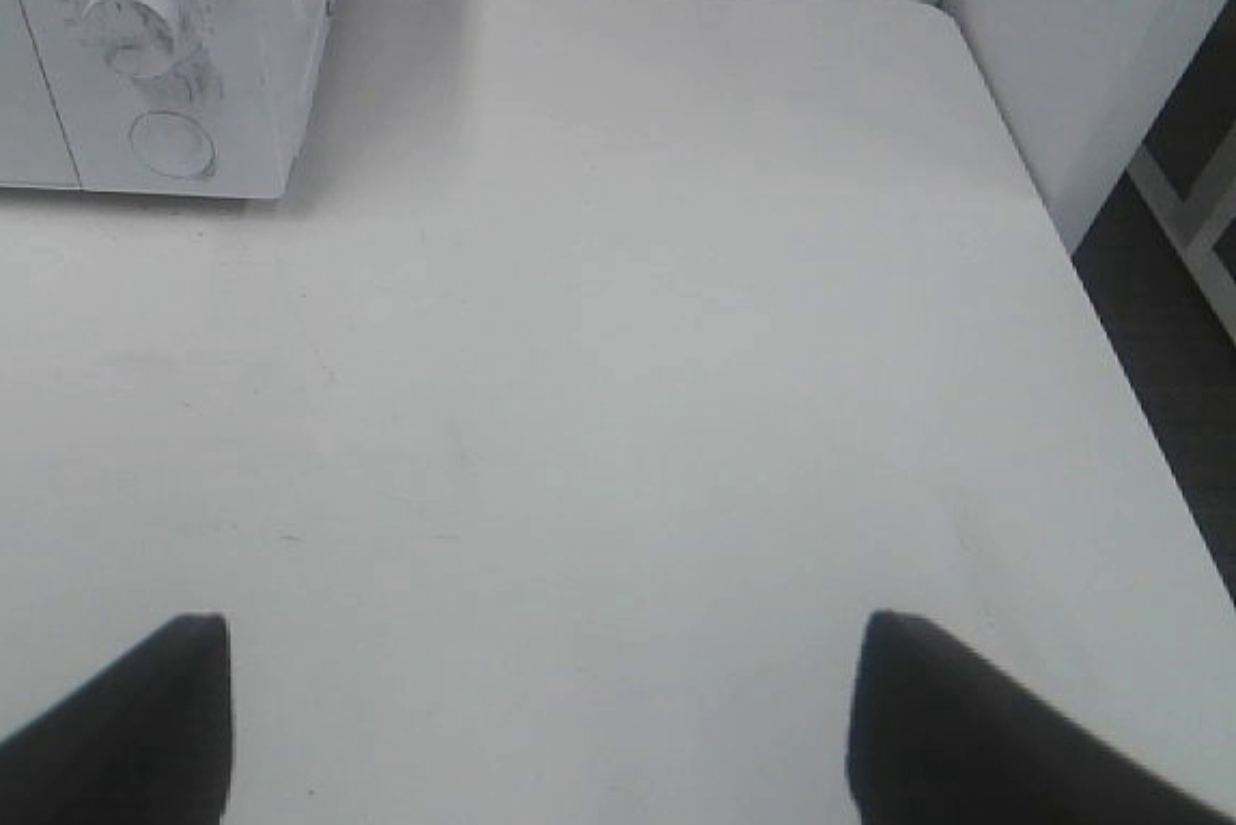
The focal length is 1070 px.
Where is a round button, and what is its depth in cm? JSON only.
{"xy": [171, 141], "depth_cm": 48.1}
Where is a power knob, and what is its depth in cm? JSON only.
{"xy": [132, 16], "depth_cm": 41.7}
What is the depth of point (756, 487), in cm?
44.2
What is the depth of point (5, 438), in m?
0.43
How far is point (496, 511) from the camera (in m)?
0.42
